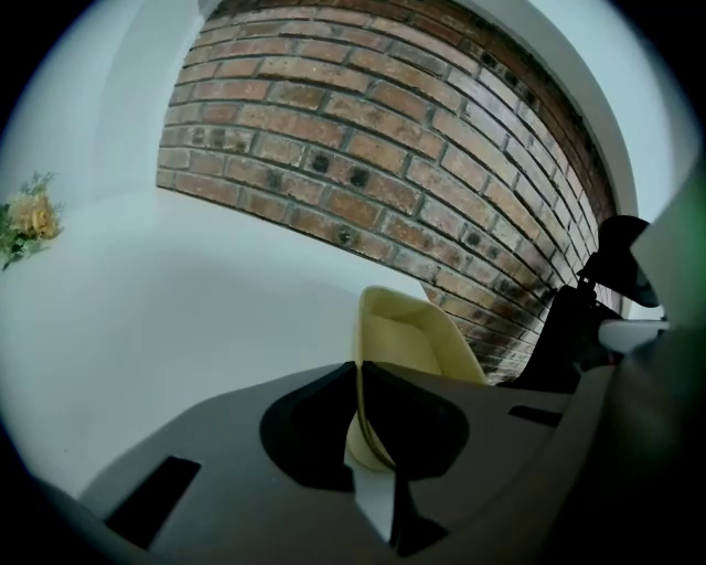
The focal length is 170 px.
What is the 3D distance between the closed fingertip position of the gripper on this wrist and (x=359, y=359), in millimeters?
5

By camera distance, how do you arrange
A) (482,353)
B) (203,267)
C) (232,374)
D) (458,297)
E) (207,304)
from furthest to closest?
(482,353)
(458,297)
(203,267)
(207,304)
(232,374)

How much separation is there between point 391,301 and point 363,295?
0.04 m

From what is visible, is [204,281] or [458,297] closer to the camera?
[204,281]

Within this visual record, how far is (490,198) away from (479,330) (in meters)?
0.42

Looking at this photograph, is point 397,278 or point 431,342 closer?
point 431,342

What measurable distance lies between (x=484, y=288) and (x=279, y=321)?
1.649 feet

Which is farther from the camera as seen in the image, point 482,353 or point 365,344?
point 482,353

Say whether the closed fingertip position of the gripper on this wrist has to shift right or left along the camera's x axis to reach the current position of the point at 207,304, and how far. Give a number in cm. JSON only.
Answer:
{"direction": "left", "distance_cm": 14.8}

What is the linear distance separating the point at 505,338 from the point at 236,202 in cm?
97.0

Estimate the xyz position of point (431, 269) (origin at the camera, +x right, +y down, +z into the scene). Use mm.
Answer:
(186, -28, 378)

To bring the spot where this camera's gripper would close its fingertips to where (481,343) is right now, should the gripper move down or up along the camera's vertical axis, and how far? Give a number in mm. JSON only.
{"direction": "down", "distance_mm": 181}

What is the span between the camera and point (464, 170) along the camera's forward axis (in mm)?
265

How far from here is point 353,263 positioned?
0.33 m

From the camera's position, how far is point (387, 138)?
0.815 ft

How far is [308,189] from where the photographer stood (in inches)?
11.77

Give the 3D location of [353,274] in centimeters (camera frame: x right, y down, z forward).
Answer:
(-0.1, -1.3, 28.9)

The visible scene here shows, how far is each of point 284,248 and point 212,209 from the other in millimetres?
218

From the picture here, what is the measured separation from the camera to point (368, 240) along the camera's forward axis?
1.144 feet

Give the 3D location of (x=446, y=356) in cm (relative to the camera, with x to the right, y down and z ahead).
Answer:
(9.9, 8.1, 15.7)

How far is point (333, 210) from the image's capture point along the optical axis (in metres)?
0.32

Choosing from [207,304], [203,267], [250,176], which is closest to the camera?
[207,304]

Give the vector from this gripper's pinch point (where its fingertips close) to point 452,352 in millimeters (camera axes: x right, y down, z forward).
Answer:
(96, 22, 44)

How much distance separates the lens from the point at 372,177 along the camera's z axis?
28.6 centimetres

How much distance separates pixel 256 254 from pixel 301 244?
0.10 metres

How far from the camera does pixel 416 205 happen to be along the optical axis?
30.9 cm

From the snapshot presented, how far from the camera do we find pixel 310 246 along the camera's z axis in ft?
1.02
